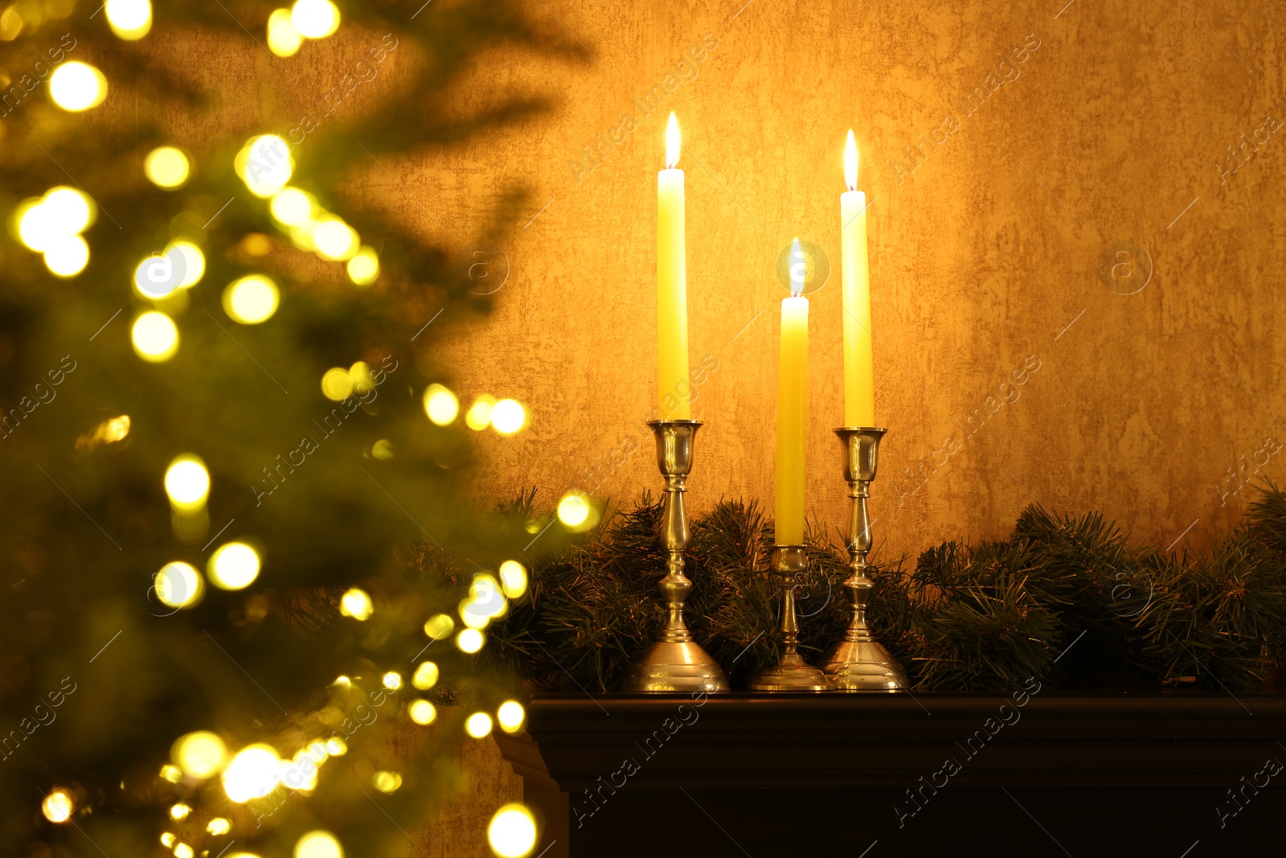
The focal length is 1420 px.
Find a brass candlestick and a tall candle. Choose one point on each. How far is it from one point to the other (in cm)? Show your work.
Brass candlestick: at (674, 585), depth ≈ 113.0 cm
Tall candle: at (672, 285), depth ≈ 110.5 cm
Gap in the image plane ≈ 23.7 cm
Depth gap = 113.0 - 110.5 = 2.5 cm
Total distance = √(gap in the image plane² + depth gap²) = √(23.7² + 2.5²) = 23.8 cm
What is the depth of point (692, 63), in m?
1.388
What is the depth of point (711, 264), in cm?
138.2
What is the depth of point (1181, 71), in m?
1.434
